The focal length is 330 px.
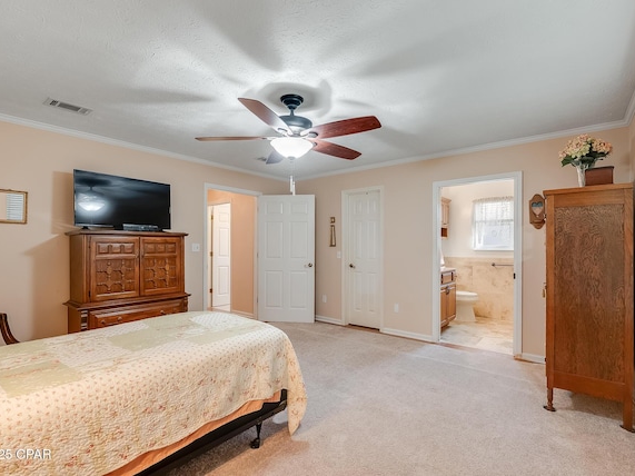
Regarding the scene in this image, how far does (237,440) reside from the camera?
2163 mm

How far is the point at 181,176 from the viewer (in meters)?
4.40

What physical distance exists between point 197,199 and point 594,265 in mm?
4339

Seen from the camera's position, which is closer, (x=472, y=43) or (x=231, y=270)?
(x=472, y=43)

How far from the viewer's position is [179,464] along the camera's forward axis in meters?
1.64

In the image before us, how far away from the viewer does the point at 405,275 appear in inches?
178

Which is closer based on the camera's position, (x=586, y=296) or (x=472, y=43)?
(x=472, y=43)

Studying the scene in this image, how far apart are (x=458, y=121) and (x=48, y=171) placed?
13.3ft

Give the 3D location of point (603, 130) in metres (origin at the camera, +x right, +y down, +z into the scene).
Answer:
(2.80, -1.05, 3.15)

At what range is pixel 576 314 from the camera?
8.00 feet

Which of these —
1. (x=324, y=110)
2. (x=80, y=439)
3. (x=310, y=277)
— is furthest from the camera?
(x=310, y=277)

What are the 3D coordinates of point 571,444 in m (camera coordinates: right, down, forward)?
(1.62, 1.32, 2.06)

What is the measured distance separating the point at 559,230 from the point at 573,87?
3.53ft

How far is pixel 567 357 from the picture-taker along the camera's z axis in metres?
2.47

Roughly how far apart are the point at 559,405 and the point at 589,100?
8.09 feet

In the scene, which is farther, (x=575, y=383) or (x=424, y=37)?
(x=575, y=383)

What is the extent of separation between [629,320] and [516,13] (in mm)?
2157

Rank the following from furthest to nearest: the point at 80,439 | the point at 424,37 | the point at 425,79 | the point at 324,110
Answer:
the point at 324,110 → the point at 425,79 → the point at 424,37 → the point at 80,439

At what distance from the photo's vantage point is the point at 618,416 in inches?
93.3

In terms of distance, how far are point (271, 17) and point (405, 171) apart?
3179 mm

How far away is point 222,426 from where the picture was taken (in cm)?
187

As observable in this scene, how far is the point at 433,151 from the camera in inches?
163

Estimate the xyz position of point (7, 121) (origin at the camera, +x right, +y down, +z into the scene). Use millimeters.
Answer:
(-2842, -1066, 3109)
